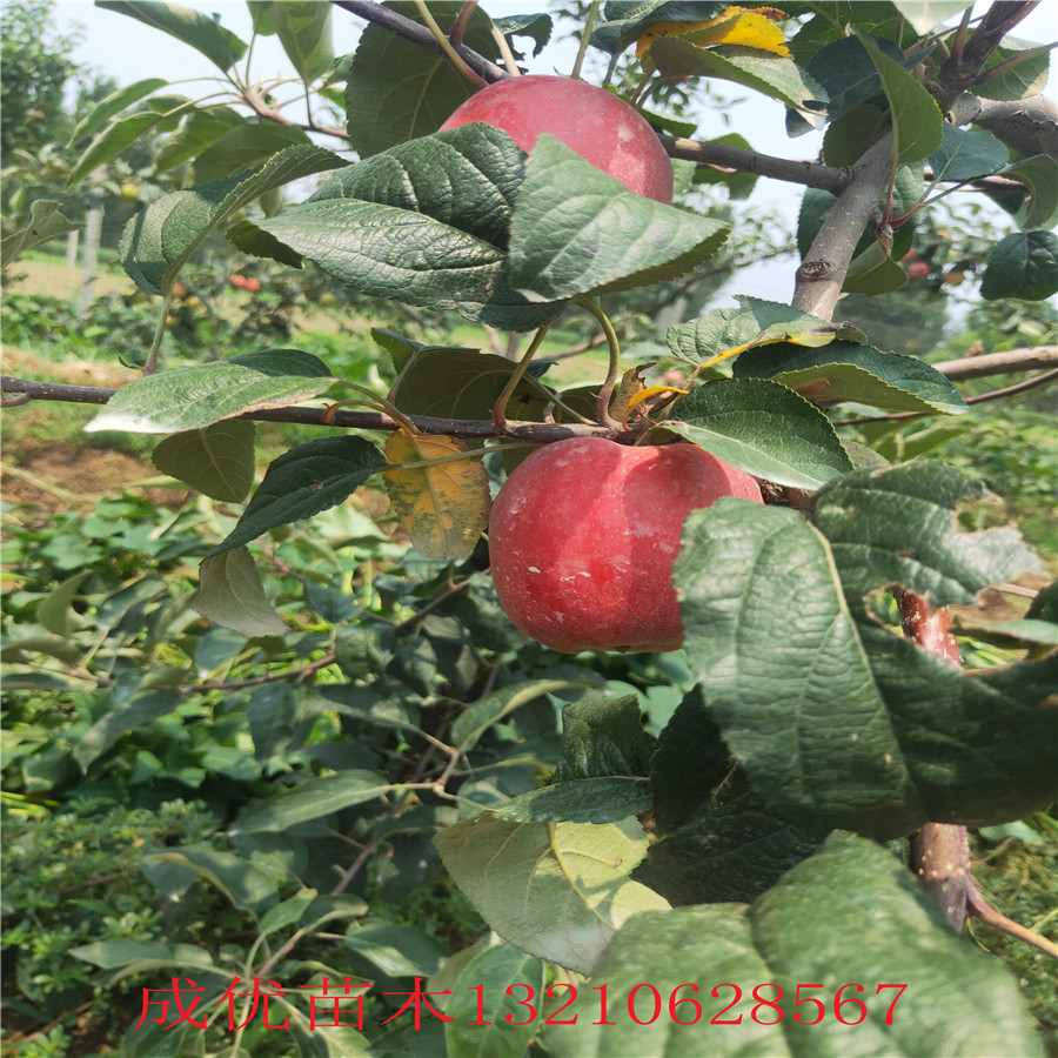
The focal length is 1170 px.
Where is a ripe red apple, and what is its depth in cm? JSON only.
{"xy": [602, 541], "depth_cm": 35.2}
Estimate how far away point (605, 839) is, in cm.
41.7
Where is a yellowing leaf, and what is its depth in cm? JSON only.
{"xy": [720, 33], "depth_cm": 41.0}
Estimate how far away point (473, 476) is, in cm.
44.7
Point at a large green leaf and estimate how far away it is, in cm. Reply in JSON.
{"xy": [416, 228], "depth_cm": 33.0}
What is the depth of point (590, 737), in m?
0.39
